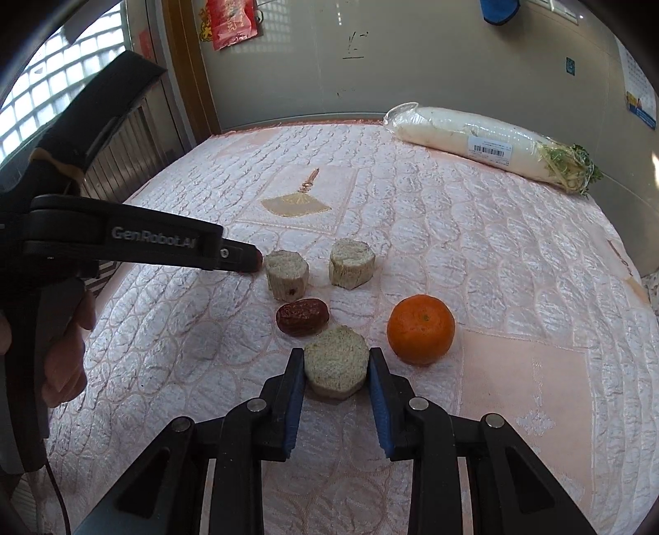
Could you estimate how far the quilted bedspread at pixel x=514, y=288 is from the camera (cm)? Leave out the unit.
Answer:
14.3
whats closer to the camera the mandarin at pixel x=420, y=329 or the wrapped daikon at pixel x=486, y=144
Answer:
mandarin
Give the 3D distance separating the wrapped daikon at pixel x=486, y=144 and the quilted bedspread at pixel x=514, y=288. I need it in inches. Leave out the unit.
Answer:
8.6
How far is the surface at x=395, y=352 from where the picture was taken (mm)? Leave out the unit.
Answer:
122
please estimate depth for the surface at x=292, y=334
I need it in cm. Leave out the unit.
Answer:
14.0
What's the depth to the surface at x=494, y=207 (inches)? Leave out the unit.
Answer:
8.1
